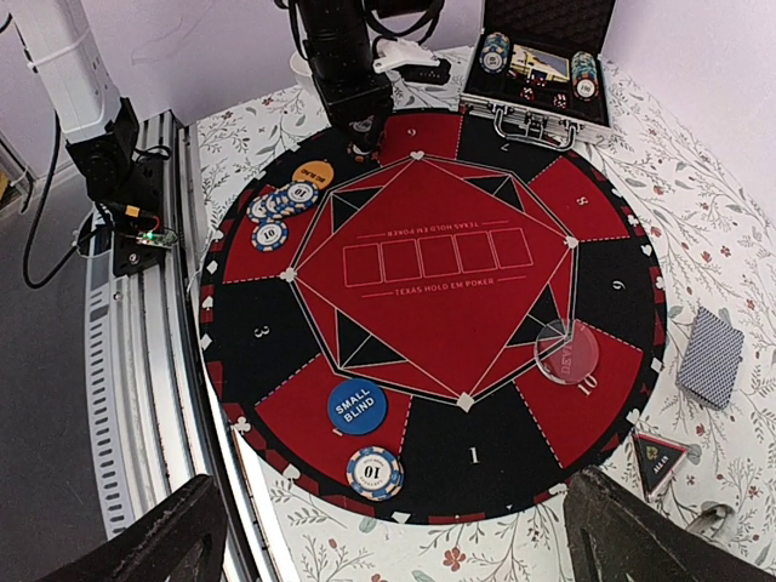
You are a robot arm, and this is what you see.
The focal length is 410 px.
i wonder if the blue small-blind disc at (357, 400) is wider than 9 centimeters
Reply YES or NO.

NO

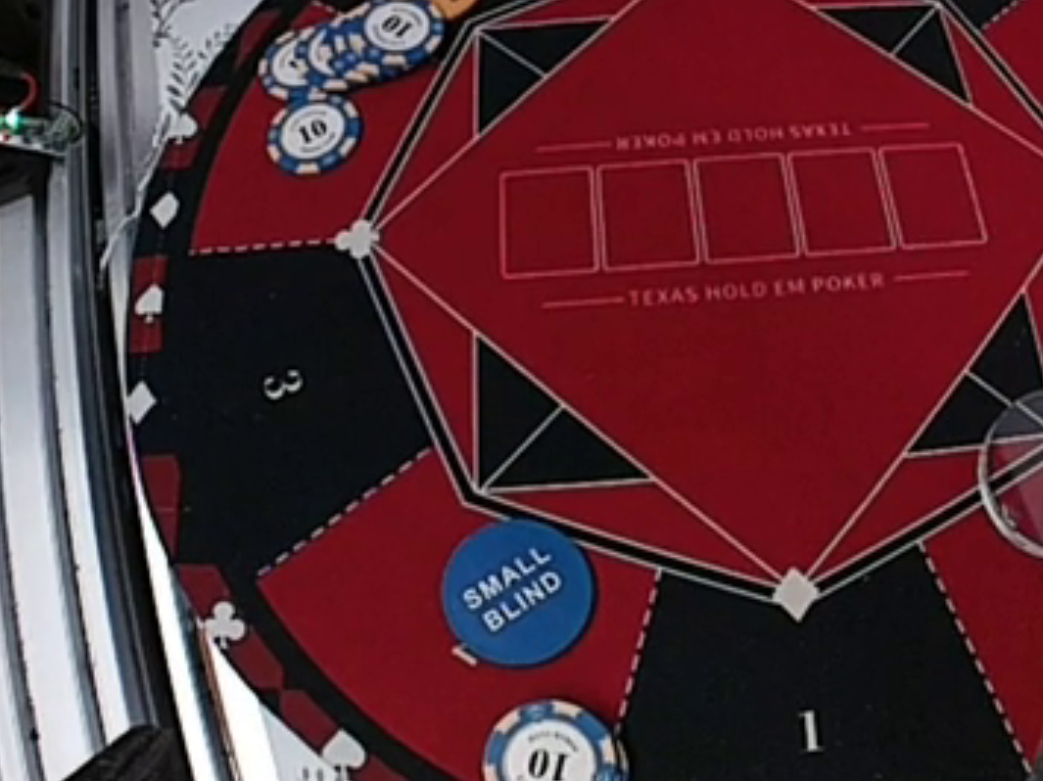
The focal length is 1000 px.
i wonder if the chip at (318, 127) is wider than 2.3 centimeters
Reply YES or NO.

YES

